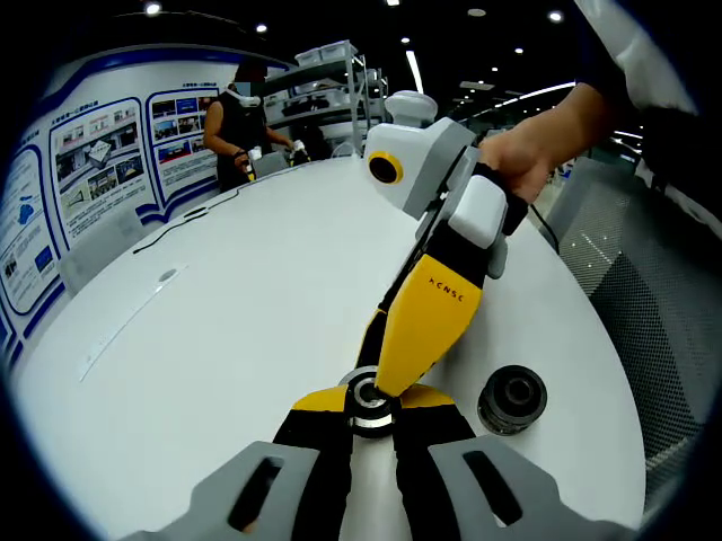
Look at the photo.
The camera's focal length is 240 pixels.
From the lens, the bench at (271, 293) is about 23.9 centimeters away.
The distance between the camera and the spot at (495, 206) comes out to 9.7 centimeters.
Ranking the spot at (302, 333) and the spot at (166, 294) by depth, the farther comes out as the spot at (166, 294).
